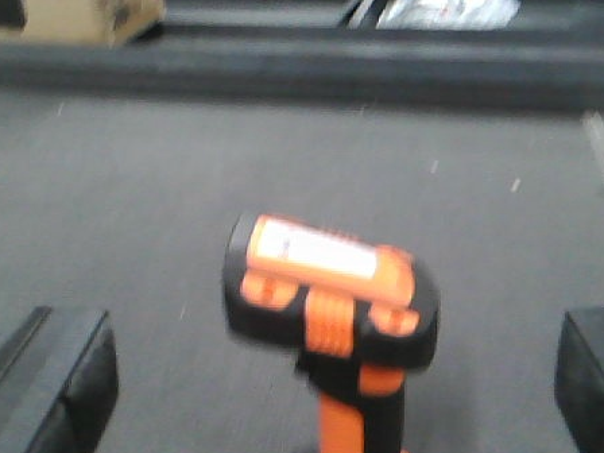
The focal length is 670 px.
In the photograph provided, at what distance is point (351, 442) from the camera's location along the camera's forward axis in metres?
0.364

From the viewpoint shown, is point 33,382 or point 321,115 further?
point 321,115

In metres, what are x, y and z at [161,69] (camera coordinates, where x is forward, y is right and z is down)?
(0.978, -0.207, -0.230)

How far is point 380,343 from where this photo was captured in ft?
0.969

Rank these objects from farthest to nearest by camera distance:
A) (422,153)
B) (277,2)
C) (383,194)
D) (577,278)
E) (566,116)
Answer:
(277,2) → (566,116) → (422,153) → (383,194) → (577,278)

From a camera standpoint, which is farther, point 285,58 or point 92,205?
point 285,58

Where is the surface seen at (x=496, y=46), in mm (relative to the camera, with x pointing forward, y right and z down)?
(1072, 318, -295)

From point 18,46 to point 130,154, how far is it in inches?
12.96

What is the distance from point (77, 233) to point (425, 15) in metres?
1.141

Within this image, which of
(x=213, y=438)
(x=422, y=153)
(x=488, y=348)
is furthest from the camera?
(x=422, y=153)

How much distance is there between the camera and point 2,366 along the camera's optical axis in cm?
10.2

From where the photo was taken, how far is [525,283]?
0.575 m

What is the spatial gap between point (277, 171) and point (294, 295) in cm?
48.7

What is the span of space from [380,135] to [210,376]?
44.1cm

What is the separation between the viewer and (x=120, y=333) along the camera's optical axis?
0.551 m

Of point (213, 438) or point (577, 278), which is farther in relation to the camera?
point (577, 278)

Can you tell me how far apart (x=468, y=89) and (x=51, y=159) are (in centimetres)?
54.2

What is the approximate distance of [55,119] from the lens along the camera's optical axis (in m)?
0.947

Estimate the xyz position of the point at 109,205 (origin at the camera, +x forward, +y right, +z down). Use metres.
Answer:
(0.729, -0.206, -0.023)

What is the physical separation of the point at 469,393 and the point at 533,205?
27.2cm

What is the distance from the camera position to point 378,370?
325 mm

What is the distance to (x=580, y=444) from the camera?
107 mm

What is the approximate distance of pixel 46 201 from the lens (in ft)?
2.446
